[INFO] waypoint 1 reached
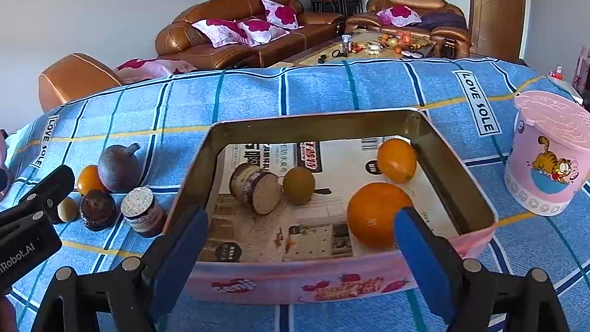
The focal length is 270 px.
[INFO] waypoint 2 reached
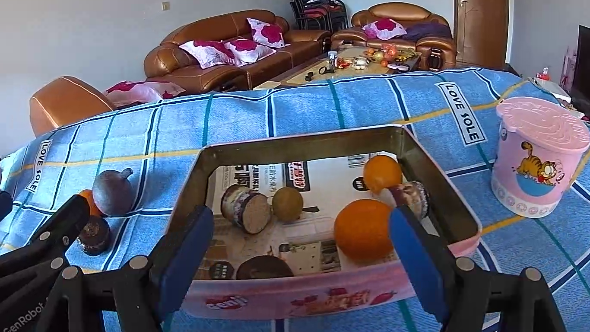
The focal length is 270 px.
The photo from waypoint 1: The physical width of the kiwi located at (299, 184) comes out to 2.6 centimetres.
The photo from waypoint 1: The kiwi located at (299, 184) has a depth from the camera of 20.2 centimetres.
